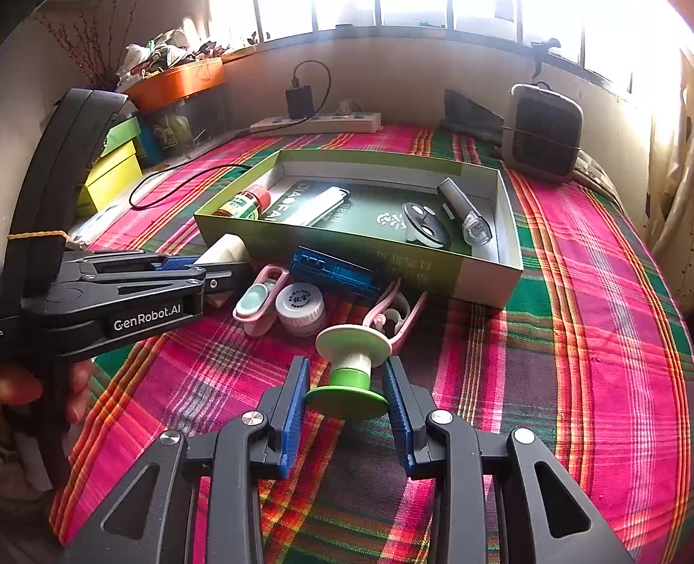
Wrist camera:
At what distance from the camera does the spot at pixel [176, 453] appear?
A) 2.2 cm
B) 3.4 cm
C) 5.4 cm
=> C)
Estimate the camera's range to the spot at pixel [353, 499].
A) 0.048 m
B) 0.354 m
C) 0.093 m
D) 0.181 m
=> C)
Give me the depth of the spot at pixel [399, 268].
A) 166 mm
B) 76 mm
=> A)
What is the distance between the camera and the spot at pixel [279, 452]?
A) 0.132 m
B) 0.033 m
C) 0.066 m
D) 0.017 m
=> C)
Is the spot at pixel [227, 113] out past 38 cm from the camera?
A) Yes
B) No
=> A)
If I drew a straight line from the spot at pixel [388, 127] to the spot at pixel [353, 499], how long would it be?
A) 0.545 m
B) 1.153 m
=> A)
